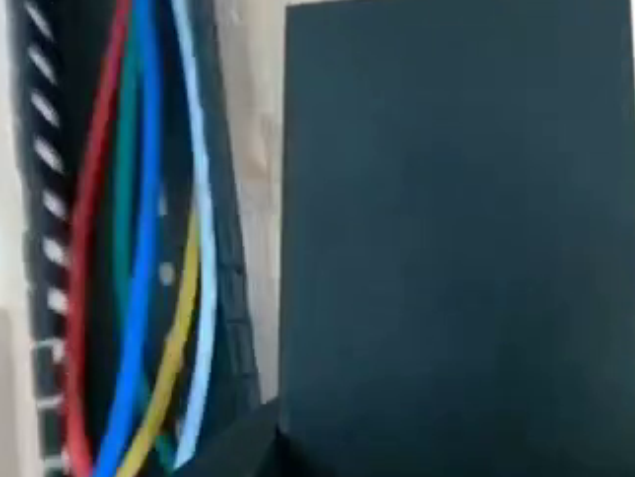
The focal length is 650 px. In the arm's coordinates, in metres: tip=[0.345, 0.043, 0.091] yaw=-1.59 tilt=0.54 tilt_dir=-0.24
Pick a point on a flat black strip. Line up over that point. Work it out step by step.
Flat black strip: pixel (456, 259)
Going straight down, the gripper lands at: (457, 425)
Gap right in the picture ~ -0.007 m
Gap up in the picture ~ 0.020 m
Picture right, in the arm's axes = (cos(yaw), sin(yaw)) = (cos(-1.59), sin(-1.59)) = (-0.019, -1.000)
Picture up, in the arm's axes = (-sin(yaw), cos(yaw)) = (1.000, -0.019)
Move = gap right * picture right + gap up * picture up = -0.007 * (-0.019, -1.000) + 0.020 * (1.000, -0.019) = (0.020, 0.007) m
New position = tip + move = (0.345, 0.043) + (0.020, 0.007) = (0.365, 0.050) m
Length of the move = sqrt(0.020**2 + 0.007**2) = 0.021 m
Lined up before the move (within 0.02 m)? 0.021 >= 0.02, so no
